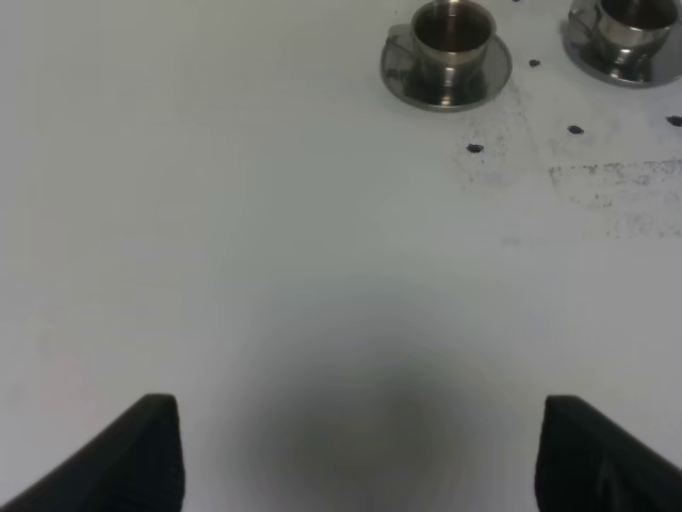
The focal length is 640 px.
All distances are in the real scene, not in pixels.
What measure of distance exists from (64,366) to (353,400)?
0.521 ft

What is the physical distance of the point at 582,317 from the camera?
1.186ft

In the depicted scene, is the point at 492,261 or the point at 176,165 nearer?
the point at 492,261

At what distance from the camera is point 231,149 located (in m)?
0.433

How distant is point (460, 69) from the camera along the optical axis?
43.5 cm

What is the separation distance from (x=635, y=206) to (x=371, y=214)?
16.1cm

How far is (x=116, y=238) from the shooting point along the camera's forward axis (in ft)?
1.308

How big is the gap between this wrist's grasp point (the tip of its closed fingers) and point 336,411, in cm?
22.0

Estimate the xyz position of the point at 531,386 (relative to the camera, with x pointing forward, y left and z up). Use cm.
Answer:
(34.2, -9.7, -6.7)

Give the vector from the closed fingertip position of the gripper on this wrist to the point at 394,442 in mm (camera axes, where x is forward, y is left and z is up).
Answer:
(205, -21, -62)

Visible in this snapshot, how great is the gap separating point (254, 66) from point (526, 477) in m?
0.331

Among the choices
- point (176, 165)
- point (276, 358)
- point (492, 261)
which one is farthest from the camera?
point (176, 165)

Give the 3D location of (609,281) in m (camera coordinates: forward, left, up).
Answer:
(0.372, -0.150, -0.012)

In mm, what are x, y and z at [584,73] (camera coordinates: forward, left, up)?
(459, -167, 131)

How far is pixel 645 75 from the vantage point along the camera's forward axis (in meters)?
0.448

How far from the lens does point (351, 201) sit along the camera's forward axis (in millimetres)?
408

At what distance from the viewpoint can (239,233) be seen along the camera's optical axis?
39.8cm

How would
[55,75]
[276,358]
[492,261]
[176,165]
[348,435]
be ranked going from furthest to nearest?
[55,75]
[176,165]
[492,261]
[276,358]
[348,435]

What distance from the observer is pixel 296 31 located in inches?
19.39

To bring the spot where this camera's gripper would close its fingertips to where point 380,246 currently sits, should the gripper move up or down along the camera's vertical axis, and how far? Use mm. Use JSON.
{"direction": "up", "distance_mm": 38}

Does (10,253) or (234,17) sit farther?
(234,17)

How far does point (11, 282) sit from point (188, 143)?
0.457 feet

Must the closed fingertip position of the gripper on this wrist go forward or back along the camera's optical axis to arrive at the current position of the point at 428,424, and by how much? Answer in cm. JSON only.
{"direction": "forward", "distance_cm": 20.9}

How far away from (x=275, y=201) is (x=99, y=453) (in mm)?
321

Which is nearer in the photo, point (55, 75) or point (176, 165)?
point (176, 165)

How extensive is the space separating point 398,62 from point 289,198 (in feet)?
0.437

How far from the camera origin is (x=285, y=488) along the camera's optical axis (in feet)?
1.046
